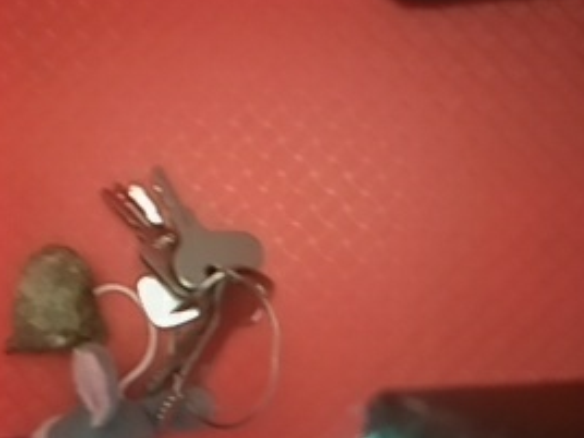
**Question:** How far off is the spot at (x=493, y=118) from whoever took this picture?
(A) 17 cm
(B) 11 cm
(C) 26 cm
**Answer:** (C)

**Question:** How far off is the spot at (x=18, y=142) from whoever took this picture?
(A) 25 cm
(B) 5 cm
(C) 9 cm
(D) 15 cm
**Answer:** (A)

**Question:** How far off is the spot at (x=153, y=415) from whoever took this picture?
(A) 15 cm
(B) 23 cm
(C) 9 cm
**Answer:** (B)

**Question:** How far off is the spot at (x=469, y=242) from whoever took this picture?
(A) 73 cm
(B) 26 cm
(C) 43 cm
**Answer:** (B)

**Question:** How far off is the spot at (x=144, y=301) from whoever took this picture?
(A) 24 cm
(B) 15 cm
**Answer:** (A)

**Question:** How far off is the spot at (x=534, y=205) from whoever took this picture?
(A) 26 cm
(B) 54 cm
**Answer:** (A)

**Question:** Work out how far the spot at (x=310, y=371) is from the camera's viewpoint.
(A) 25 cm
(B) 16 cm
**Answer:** (A)

